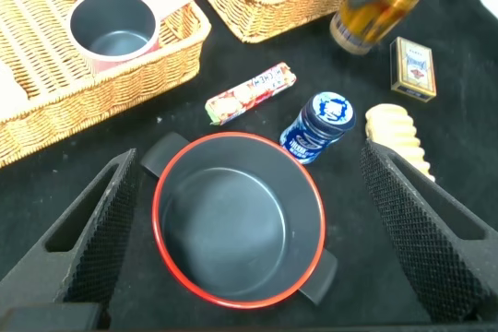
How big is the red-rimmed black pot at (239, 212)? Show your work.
Physical size: about 14.5 cm
Edges: (224, 133), (256, 307)
Apparent size = sqrt((256 - 224)^2 + (307 - 133)^2) = 177 px
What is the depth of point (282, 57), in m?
0.415
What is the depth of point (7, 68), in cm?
26.6
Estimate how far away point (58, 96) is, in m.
0.246
